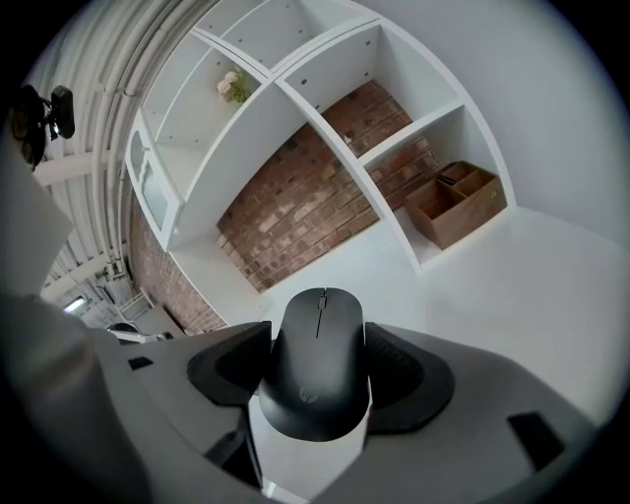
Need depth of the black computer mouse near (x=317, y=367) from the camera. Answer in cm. approx. 6.8 cm
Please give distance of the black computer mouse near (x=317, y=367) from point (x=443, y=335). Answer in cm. approx. 19.5 cm
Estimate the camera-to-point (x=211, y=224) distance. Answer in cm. approx. 61.6 cm
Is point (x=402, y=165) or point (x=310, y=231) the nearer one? point (x=402, y=165)
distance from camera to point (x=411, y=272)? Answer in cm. approx. 29.7 cm
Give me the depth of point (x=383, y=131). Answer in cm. approx. 42.2 cm
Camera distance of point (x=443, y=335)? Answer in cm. approx. 14.8 cm
